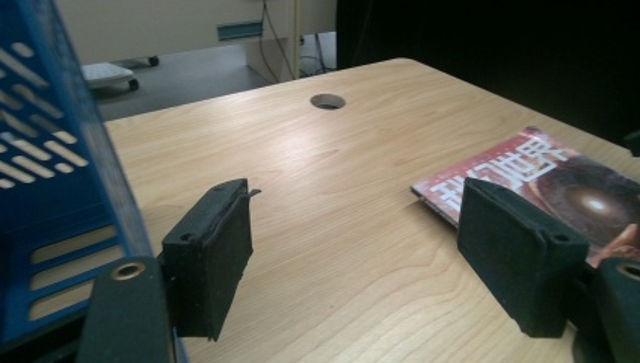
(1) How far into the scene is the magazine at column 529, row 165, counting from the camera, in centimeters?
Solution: Somewhere near 31.8 cm.
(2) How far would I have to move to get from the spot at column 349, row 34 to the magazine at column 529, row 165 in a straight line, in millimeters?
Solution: approx 1293 mm
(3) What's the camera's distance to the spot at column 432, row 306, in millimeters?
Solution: The depth is 223 mm.
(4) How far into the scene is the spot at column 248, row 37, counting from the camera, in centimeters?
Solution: Around 146.8 cm.
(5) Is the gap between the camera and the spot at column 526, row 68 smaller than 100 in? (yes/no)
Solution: Yes.
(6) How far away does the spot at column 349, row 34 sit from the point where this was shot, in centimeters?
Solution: I'd estimate 144.2 cm.
